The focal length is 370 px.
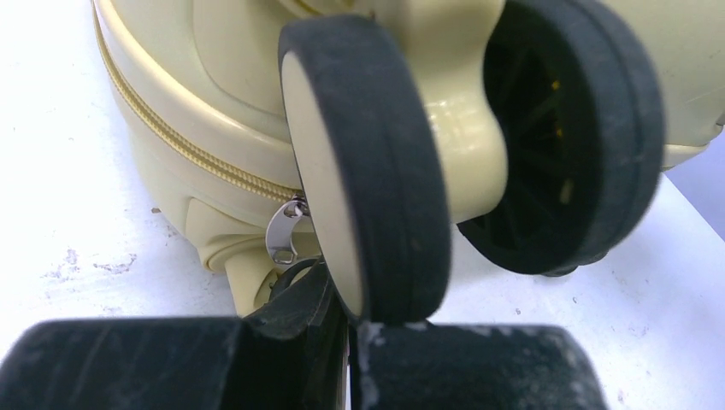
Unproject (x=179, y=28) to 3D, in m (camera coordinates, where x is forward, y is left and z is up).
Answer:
(0.082, 0.041, 0.041)

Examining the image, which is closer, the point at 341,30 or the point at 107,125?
the point at 341,30

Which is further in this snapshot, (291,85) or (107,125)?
(107,125)

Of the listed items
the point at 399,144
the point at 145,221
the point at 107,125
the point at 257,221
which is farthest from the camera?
the point at 107,125

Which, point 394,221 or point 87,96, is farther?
point 87,96

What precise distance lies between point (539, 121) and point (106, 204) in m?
0.229

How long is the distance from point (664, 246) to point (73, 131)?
2.028ft

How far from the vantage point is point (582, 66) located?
0.052 m

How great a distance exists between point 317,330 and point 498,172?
44 mm

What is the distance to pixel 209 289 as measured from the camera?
0.685 feet

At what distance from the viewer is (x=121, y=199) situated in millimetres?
214

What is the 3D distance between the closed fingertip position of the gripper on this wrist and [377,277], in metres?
0.100

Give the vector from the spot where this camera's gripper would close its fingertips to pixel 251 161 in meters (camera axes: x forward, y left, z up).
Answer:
(-0.047, 0.025, 0.030)

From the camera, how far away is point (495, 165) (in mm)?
59

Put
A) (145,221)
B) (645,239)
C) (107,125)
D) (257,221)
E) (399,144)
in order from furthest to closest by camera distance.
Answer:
(645,239) > (107,125) > (145,221) > (257,221) > (399,144)

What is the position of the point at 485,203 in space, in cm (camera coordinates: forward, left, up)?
(6.2, -2.1, 0.1)

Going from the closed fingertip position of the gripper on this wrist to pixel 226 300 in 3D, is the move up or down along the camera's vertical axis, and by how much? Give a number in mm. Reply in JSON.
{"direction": "down", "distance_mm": 35}

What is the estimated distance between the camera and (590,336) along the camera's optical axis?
0.321 metres

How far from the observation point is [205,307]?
20.3 cm

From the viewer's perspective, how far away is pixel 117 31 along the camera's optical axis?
0.091m

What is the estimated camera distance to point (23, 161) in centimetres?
20.2

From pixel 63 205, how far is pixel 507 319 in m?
0.307

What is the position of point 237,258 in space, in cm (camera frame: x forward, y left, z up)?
(17.4, 5.8, -2.3)

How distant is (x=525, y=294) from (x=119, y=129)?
330 mm

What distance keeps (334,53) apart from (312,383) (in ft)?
0.182

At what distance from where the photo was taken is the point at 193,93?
9.3 cm

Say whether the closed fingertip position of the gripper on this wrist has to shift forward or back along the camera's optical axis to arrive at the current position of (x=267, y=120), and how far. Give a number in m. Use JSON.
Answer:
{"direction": "back", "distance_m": 0.057}
